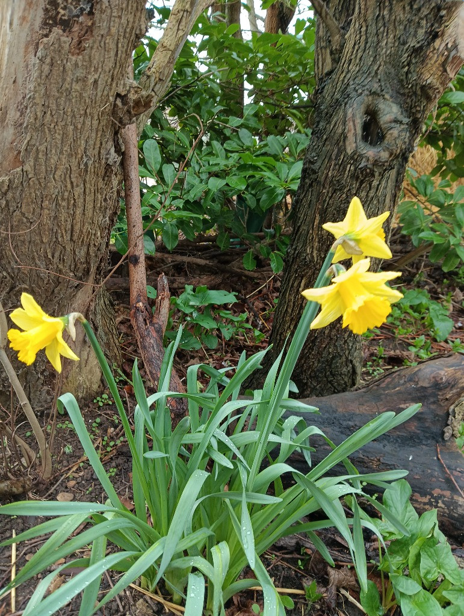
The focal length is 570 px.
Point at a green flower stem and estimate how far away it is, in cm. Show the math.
Position in the image: (289, 367)
Edges: (247, 487), (337, 239)
Size in pixels = √((337 − 247)² + (487 − 239)²) = 264 px
True size ≈ 23.0 cm
Depth = focal length × true size ÷ size in pixels = 570 × 23.0 ÷ 264 = 49.7 cm
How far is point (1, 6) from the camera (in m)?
0.63
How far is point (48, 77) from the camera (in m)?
0.63
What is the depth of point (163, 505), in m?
0.56
